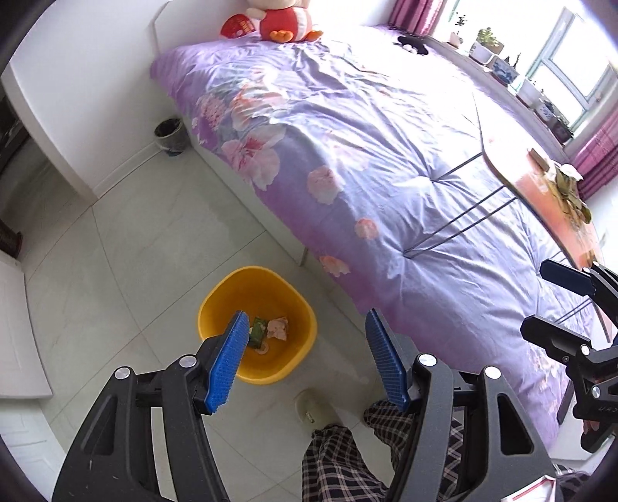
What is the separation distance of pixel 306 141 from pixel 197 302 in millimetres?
662

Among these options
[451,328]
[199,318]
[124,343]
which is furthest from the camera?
[124,343]

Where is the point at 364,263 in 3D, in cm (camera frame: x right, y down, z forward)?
(10.2, 1.6, 42.4)

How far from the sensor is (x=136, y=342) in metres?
0.690

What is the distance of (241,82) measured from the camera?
0.511 meters

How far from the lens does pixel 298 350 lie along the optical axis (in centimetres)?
43.7

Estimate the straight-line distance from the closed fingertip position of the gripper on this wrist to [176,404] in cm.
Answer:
8.8

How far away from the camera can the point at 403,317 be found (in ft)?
1.348

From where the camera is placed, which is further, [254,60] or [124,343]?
[124,343]

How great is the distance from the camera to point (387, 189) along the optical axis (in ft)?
1.482

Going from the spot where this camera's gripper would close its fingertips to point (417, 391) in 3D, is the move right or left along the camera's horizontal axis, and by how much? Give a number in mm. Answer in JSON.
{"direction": "right", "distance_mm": 37}

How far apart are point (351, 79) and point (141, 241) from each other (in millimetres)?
1060

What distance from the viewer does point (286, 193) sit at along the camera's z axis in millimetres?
480

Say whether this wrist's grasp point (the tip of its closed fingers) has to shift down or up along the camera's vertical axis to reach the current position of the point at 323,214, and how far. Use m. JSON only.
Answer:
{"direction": "up", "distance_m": 0.110}

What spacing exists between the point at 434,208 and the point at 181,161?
3.698ft

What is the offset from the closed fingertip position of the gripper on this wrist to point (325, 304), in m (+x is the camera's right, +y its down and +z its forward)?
(0.061, 0.148, 0.712)

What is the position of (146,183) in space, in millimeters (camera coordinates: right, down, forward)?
(-801, -352, 943)

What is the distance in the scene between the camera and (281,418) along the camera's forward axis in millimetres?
673

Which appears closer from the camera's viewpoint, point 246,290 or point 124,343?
point 246,290

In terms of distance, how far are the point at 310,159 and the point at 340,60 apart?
2.205 feet

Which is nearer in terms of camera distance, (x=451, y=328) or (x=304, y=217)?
(x=451, y=328)

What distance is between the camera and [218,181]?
3.230ft

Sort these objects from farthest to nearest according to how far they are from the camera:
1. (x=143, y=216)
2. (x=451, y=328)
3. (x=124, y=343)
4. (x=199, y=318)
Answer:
(x=143, y=216) → (x=124, y=343) → (x=199, y=318) → (x=451, y=328)

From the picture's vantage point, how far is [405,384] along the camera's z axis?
6.6 cm

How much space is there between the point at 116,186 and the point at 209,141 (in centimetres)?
83.7

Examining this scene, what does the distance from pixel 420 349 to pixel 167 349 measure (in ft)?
2.668

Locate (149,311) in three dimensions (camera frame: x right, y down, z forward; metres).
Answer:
(-0.610, 0.221, 0.743)
